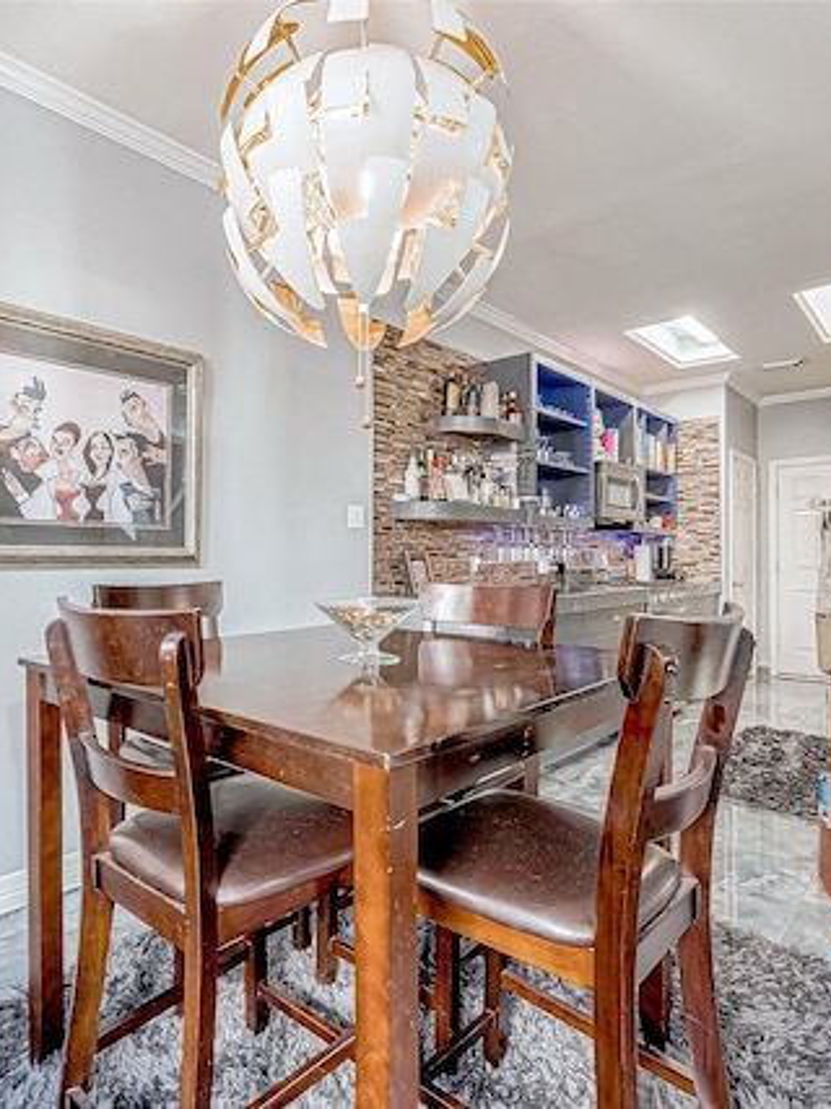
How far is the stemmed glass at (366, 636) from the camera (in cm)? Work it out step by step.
Opposite edges: (316, 604), (418, 603)
True size ≈ 22.6 cm
Size in the image = sqrt((418 - 316)^2 + (604 - 603)^2) = 102 px
Focal length ≈ 690 px
Distance from the camera = focal length * true size / size in the image = 690 * 22.6 / 102 = 152.9 cm
